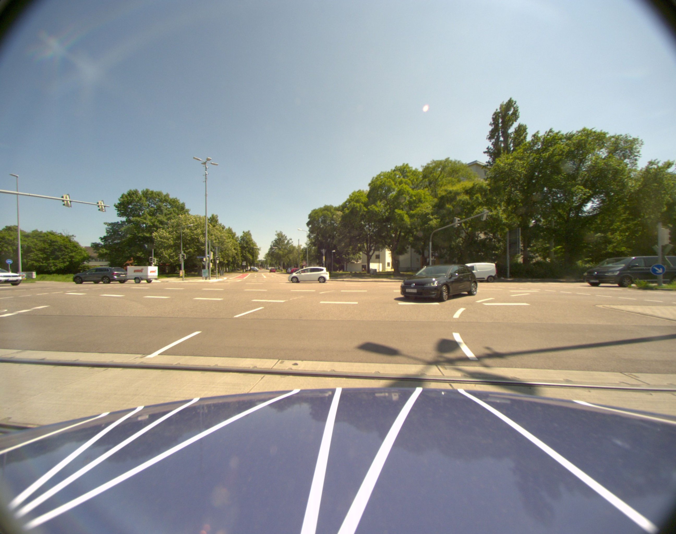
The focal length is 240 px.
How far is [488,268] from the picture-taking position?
21.2 m

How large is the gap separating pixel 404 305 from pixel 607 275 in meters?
16.0

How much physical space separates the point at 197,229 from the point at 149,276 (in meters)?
23.9

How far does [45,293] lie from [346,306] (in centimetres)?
1891

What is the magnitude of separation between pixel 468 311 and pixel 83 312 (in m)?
13.5

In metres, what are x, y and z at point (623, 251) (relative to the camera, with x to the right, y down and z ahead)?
(42.07, -2.64, 35.08)

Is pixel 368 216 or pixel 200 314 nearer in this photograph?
pixel 200 314

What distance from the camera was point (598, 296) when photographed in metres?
11.3

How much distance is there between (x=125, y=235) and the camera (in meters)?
55.6

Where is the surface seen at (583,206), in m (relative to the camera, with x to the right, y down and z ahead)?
(26.97, -7.02, 26.23)

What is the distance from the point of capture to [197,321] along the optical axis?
23.1 feet

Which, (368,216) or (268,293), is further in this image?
(368,216)

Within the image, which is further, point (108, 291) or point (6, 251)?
point (6, 251)

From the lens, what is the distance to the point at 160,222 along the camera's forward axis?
184ft

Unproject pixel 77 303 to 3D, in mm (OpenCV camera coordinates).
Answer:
(-11584, 1482, 10494)

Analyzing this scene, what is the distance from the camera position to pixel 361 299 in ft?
35.6

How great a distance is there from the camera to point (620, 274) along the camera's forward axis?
48.1ft

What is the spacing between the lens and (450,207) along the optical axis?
25.8m

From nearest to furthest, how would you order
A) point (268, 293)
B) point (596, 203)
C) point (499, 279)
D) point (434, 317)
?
point (434, 317)
point (268, 293)
point (499, 279)
point (596, 203)

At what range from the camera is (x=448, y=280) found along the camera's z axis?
31.7ft

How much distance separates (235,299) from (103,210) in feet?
55.4

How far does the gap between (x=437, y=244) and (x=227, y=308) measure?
2431 centimetres

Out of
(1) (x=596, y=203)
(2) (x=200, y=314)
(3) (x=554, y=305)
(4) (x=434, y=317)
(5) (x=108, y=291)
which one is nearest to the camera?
(4) (x=434, y=317)
